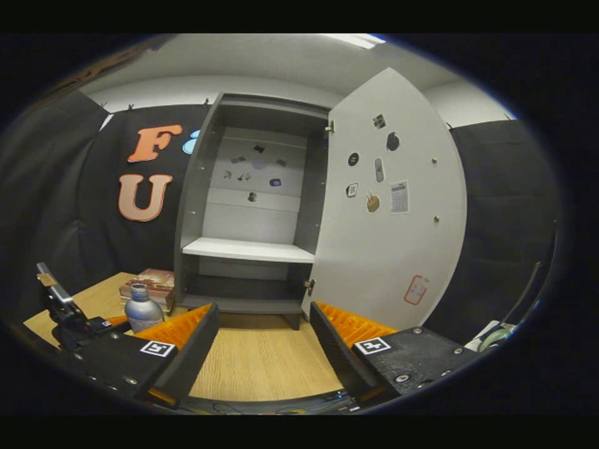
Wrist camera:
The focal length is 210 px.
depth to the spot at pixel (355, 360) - 7 cm.
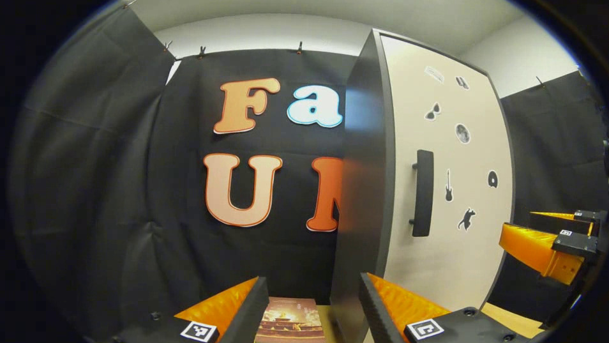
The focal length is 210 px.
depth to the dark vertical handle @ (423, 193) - 25 cm.
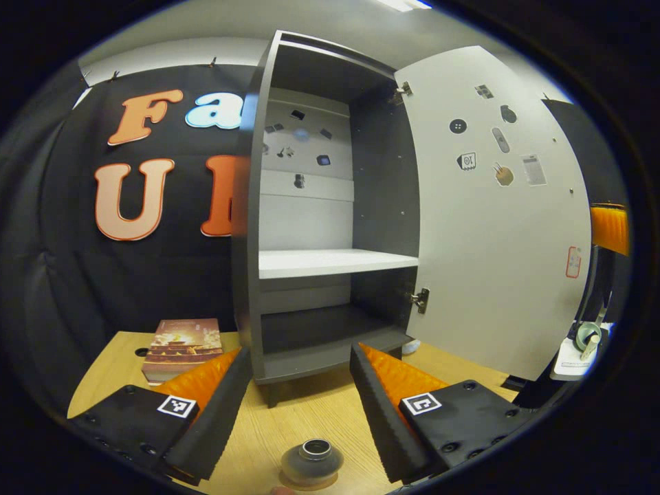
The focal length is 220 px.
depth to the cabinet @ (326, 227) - 65 cm.
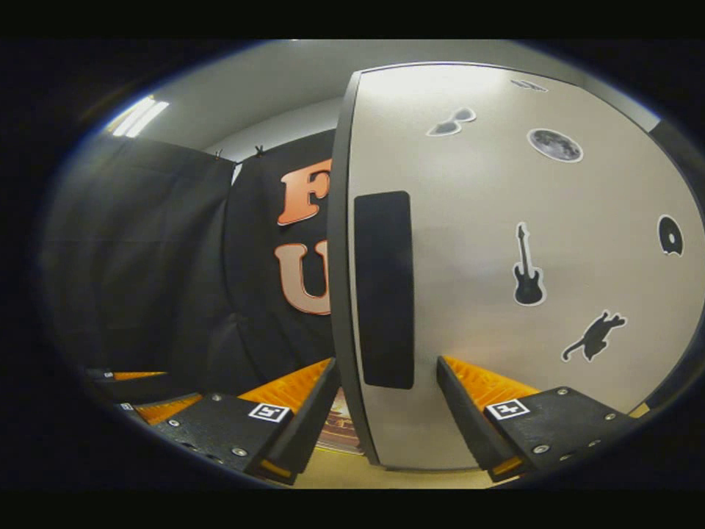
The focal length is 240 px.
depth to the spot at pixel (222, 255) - 91 cm.
